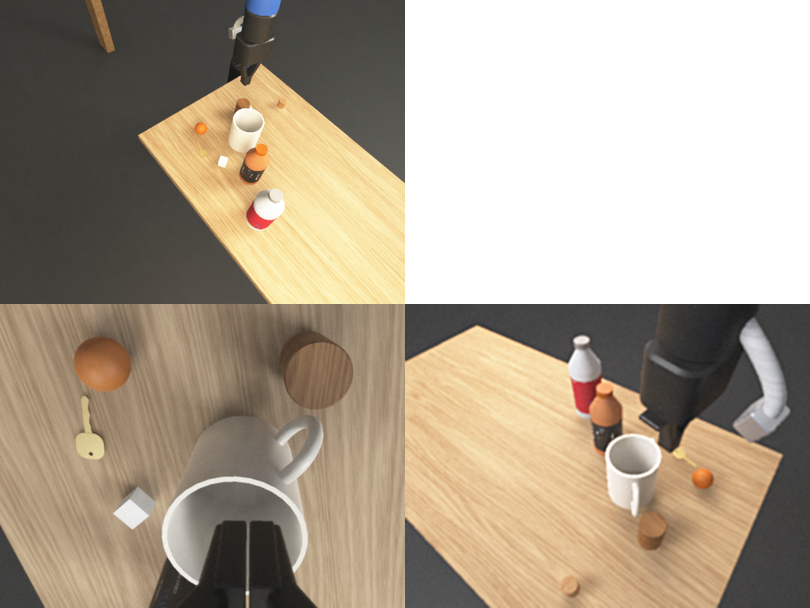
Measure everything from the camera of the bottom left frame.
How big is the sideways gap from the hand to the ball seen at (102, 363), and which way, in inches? 4.0 in left, roughly.
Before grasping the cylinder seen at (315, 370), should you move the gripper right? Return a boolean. true
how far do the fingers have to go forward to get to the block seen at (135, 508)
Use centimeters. Approx. 18.3 cm.
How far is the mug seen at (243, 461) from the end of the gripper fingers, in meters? 0.110 m from the fingertips.
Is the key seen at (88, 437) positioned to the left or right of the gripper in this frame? left
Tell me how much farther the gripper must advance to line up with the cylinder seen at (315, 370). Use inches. 5.3 in along the approach axis.
